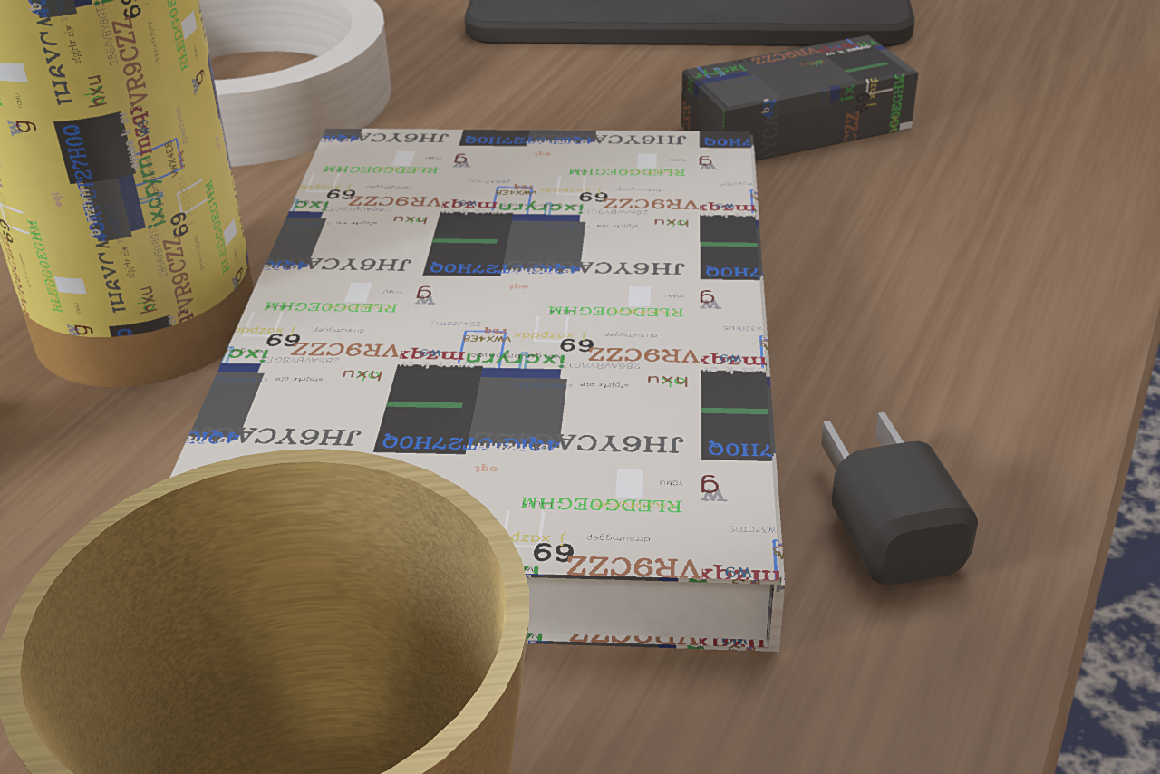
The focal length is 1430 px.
The straight-line distance between the book located at x=538, y=361 and the box located at x=803, y=96 is 152 mm.
For the box located at x=803, y=96 versus the charger located at x=900, y=507, the deeper object is the box.
The book located at x=538, y=361 has a depth from the camera of 322 mm.
The point at x=149, y=598 lies at roughly 206 mm from the camera.
Between the point at x=937, y=216 and the point at x=803, y=583, the object deeper in the scene is the point at x=937, y=216.
In camera coordinates, the point at x=632, y=544 has a depth of 274 mm.
The point at x=864, y=437 has a depth from the camera of 328 mm.
